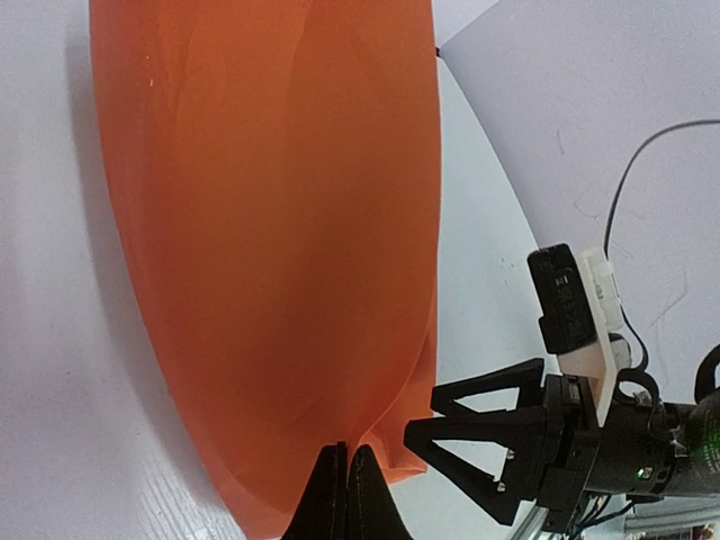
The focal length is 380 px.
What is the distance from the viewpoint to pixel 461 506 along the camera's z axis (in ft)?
0.96

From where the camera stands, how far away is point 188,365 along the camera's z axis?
0.20m

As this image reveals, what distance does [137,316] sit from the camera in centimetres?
19.7

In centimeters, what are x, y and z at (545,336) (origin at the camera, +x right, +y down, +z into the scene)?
(10.6, 4.0, 18.8)

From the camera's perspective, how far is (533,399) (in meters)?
0.22

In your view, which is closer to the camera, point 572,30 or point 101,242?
point 101,242

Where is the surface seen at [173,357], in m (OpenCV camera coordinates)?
(-0.100, 0.053, 0.197)

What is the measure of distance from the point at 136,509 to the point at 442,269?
0.34 meters

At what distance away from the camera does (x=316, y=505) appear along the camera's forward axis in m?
0.06

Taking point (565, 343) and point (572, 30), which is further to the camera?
point (572, 30)

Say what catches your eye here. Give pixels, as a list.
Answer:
- sheet (270, 225)

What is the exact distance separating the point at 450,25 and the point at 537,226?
0.43 meters

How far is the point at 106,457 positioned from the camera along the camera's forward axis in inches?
6.16

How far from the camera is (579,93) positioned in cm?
53.0

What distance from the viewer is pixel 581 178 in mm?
556

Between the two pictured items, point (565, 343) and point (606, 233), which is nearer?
point (565, 343)

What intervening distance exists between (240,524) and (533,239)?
0.59 meters

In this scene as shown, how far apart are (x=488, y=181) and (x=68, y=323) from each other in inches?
22.12
